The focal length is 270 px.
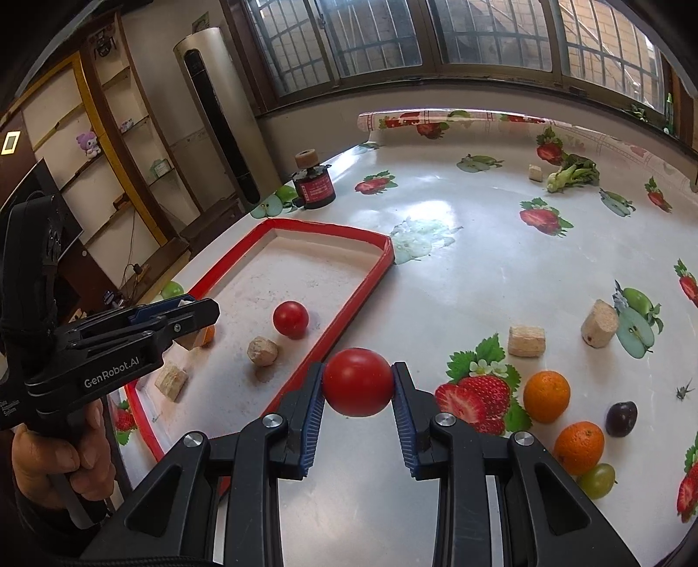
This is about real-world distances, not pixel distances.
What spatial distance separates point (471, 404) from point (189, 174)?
2263 mm

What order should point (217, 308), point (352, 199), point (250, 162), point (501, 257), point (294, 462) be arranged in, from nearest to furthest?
1. point (294, 462)
2. point (217, 308)
3. point (501, 257)
4. point (352, 199)
5. point (250, 162)

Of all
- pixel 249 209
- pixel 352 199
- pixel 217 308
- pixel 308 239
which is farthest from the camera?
pixel 249 209

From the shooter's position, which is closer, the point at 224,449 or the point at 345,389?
the point at 224,449

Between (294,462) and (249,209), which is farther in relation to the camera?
(249,209)

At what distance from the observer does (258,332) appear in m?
0.254

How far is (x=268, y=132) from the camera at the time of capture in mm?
1734

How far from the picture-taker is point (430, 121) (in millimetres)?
415

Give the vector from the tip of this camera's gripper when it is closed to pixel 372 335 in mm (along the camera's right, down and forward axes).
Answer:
(13, -7, 95)

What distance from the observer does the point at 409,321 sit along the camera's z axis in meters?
0.224

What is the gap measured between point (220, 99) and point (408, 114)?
63.72 inches

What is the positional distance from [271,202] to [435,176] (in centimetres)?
27.9

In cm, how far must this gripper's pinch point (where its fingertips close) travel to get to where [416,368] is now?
8.0

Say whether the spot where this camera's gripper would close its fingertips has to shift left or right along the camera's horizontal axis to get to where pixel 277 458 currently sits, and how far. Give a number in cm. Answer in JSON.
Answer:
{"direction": "left", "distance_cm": 2.3}

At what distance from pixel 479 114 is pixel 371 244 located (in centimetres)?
36.1

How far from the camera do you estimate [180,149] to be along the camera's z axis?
150.2cm

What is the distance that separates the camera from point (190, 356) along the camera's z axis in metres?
0.255

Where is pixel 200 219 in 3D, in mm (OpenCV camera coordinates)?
(-971, -504, 1416)

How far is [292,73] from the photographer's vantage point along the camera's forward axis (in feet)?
4.708

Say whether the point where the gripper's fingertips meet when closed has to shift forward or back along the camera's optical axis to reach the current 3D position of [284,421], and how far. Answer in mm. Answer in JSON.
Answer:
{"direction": "back", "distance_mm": 56}

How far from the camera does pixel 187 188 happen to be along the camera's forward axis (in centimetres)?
155.2

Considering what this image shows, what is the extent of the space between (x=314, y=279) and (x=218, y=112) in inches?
71.54

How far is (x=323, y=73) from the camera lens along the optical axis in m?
1.325

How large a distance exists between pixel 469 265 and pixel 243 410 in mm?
248

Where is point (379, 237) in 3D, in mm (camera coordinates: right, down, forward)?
(23, -64, 264)

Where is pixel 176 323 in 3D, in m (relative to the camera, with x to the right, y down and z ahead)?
(-0.115, 0.015, 0.143)

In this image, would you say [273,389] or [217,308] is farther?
[273,389]
